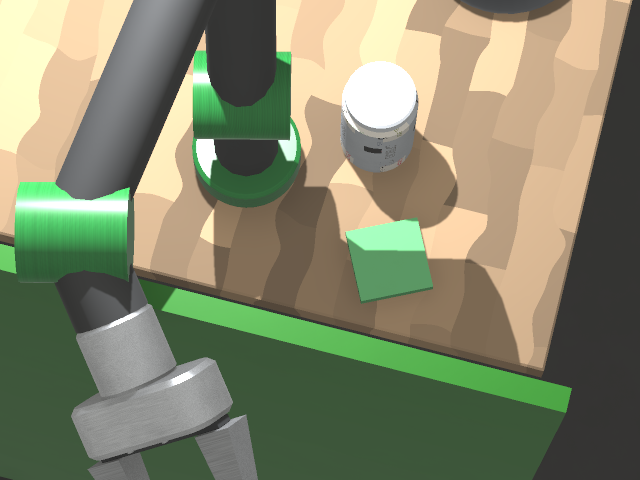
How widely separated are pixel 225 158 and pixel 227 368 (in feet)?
0.834

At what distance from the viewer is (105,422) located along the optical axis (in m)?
1.832

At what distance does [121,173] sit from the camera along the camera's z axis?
1.807 metres

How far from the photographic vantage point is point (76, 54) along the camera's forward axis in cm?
229.8

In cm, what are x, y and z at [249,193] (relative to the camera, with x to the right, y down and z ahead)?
(-6.5, -4.3, 222.5)

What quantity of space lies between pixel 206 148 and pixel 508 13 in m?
0.317

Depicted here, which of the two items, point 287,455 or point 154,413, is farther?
point 287,455

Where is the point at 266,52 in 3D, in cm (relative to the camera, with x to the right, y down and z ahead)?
(-4.4, -15.6, 201.6)

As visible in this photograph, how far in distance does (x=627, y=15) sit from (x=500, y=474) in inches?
18.52

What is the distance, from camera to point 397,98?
84.72 inches

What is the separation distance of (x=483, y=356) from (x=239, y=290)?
0.232 m

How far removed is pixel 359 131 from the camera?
2164mm

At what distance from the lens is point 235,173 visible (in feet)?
7.309

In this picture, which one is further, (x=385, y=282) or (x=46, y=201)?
(x=385, y=282)

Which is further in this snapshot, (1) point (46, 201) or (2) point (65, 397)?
(2) point (65, 397)

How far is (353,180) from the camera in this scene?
2.266 metres

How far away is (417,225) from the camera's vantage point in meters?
2.244

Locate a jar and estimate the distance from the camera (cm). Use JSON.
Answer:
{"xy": [378, 116], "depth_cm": 214.7}
